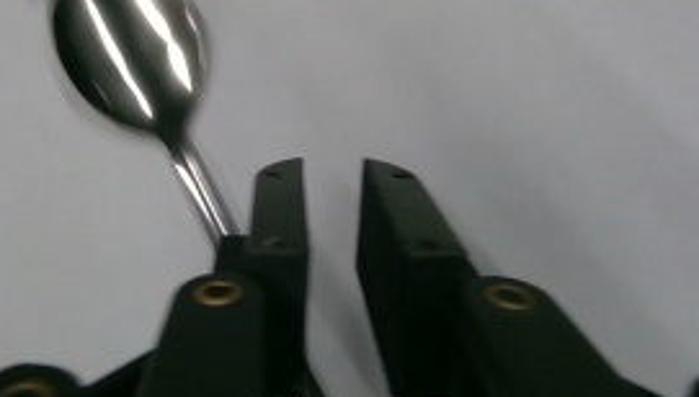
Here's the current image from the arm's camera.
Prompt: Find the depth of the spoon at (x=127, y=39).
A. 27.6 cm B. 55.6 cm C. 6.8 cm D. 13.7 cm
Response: D. 13.7 cm

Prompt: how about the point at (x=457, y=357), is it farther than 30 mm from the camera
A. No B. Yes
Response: B. Yes

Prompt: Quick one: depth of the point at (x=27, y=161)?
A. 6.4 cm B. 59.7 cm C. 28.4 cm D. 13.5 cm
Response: D. 13.5 cm

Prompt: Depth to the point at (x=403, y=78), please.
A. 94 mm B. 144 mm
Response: B. 144 mm

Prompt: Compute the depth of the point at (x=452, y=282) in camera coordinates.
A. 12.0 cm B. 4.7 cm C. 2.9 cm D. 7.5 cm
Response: D. 7.5 cm

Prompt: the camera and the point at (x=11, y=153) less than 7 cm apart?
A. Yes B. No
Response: B. No

